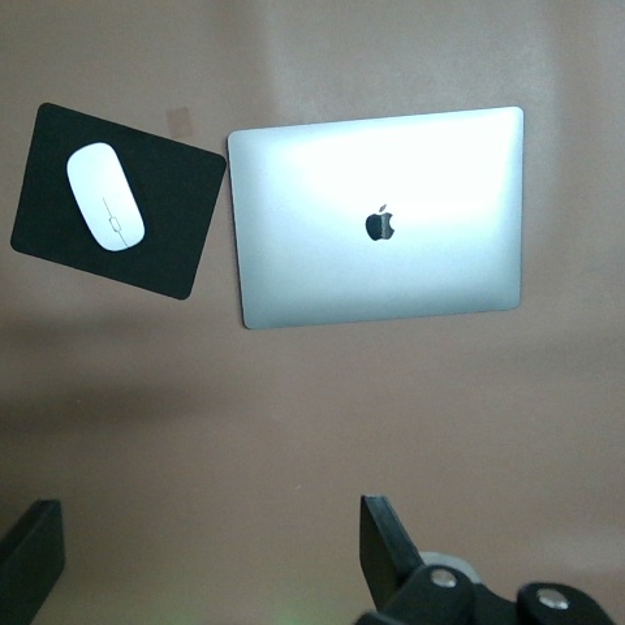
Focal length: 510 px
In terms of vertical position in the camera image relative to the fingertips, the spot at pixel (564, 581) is further down.
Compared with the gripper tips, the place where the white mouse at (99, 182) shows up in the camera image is higher.
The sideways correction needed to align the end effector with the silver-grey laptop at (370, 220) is 14cm to the right.
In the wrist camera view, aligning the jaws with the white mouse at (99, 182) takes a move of 14cm to the left and 17cm up.
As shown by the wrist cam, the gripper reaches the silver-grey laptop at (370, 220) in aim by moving up.
